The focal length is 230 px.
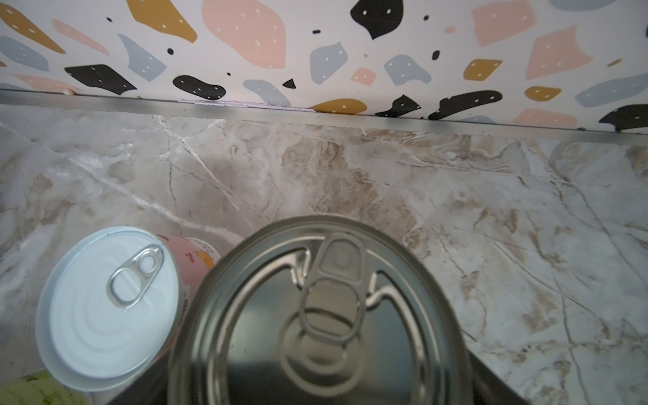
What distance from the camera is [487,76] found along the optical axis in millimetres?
177

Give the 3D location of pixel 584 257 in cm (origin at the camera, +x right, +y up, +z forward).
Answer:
(20.3, -4.0, 17.3)

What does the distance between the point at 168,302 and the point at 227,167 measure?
0.371 feet

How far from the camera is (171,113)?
22.1 centimetres

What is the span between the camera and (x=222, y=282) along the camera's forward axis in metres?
0.07

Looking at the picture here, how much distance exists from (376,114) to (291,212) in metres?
0.13

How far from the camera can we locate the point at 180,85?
224mm

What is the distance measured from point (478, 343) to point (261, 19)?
261 millimetres

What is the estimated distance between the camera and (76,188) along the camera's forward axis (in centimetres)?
20.2

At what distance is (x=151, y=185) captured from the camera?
0.656 ft

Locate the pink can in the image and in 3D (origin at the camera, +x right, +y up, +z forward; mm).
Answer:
(109,308), at (-112, -53, 121)

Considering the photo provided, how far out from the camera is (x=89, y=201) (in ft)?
0.65

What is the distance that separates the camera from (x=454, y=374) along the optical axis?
0.207 feet

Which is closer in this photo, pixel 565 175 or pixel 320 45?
pixel 320 45

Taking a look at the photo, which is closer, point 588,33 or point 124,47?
point 588,33

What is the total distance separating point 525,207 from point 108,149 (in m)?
0.37

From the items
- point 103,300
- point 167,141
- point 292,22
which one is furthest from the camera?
point 167,141

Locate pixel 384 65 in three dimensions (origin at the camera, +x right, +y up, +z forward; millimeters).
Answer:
(51, 99, 178)
